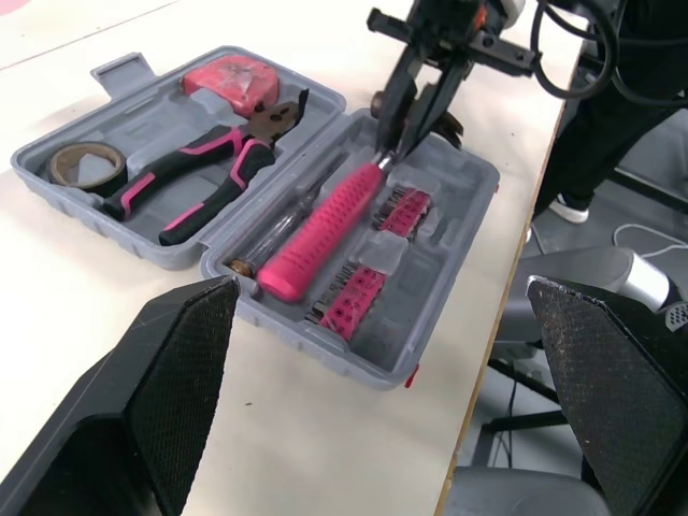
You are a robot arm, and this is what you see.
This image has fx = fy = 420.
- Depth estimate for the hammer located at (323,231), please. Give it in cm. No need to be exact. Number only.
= 23
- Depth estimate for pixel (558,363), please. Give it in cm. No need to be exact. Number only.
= 9
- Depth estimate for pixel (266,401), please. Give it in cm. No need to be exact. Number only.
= 19
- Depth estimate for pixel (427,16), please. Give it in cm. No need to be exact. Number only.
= 24
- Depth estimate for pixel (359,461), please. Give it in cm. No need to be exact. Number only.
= 19
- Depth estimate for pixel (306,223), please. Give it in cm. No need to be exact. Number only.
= 24
